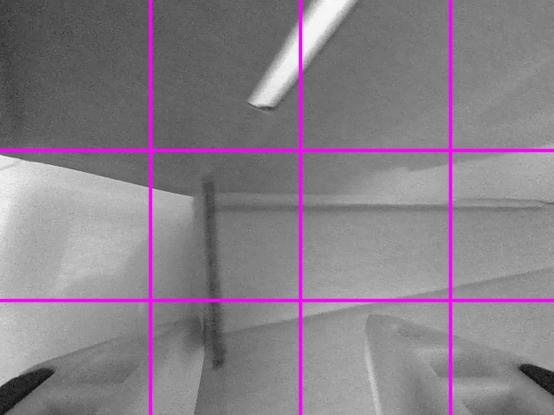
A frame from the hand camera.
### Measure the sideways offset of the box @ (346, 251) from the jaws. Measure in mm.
right 32

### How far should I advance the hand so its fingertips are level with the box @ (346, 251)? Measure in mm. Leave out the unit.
72

